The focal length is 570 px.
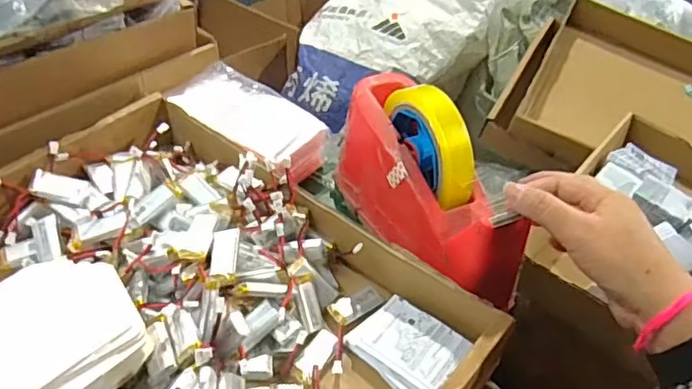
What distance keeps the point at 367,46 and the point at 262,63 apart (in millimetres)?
244

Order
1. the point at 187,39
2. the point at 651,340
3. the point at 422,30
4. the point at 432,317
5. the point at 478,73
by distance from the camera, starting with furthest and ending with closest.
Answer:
the point at 478,73 > the point at 422,30 > the point at 187,39 > the point at 432,317 > the point at 651,340

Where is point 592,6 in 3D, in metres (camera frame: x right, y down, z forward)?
(0.468, -0.358, 1.086)

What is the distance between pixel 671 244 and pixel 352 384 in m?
0.444

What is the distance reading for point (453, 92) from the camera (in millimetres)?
1329

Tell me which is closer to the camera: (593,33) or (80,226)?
(80,226)

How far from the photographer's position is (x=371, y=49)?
119.4 cm

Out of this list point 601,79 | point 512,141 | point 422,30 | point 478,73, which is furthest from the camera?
point 478,73

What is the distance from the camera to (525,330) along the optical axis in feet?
2.715

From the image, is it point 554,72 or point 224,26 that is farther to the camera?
point 224,26

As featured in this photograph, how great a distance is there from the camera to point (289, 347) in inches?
15.67

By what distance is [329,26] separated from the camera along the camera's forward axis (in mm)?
1240

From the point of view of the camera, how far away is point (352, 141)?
1.593 feet

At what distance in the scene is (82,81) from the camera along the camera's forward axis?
1.695 feet

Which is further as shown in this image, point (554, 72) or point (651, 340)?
point (554, 72)

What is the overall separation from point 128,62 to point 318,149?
0.197m

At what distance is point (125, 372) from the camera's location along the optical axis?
1.158 feet

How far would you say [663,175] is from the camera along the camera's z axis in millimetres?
745

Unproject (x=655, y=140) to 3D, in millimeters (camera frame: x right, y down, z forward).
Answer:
(446, -78, 824)

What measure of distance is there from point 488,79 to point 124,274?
3.345 ft

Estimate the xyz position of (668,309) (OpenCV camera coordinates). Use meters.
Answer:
(0.178, 0.064, 0.315)

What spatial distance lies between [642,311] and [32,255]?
41.8 centimetres

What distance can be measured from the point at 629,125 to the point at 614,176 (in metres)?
0.147
